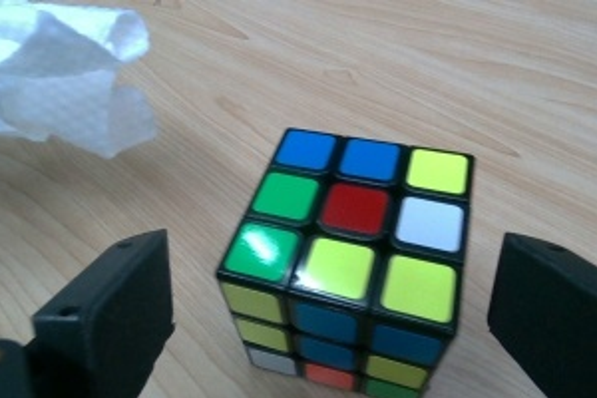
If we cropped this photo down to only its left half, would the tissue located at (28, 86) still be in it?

Yes

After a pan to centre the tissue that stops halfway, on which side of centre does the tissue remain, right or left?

Left

